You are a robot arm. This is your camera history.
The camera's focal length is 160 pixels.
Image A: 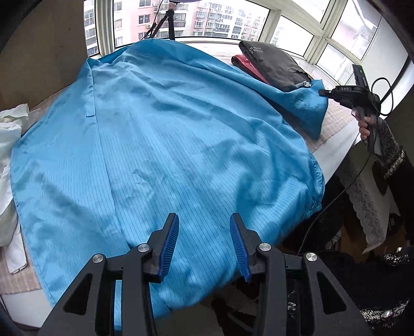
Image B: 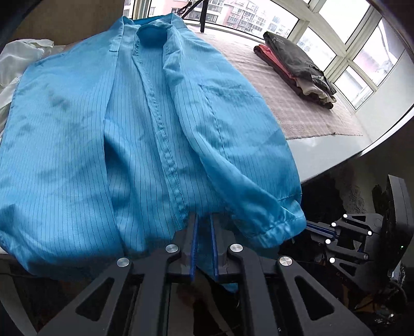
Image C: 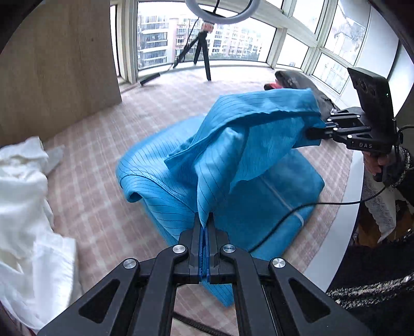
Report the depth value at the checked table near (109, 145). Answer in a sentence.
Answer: The depth is 11.6 inches.
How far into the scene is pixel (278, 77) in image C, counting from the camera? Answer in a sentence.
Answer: The depth is 17.3 inches.
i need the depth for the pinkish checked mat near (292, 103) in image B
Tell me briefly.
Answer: Somewhere near 12.2 inches.
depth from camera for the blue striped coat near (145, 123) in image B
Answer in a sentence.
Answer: Its depth is about 6.1 inches.
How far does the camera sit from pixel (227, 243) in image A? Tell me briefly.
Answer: Around 7.5 inches.
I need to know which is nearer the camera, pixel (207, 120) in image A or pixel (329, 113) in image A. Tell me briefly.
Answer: Should be pixel (207, 120) in image A.
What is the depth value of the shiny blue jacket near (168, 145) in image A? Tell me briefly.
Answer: About 9.7 inches from the camera.
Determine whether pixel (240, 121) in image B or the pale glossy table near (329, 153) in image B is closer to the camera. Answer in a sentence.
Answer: Pixel (240, 121) in image B is the nearer one.
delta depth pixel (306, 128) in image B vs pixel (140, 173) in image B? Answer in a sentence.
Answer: I'd say 5.7 inches.
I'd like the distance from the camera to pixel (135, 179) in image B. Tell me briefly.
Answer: About 4.9 inches.
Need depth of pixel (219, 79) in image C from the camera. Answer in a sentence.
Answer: Its depth is about 21.3 inches.
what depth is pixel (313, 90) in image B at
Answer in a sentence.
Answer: I'd say 12.4 inches.
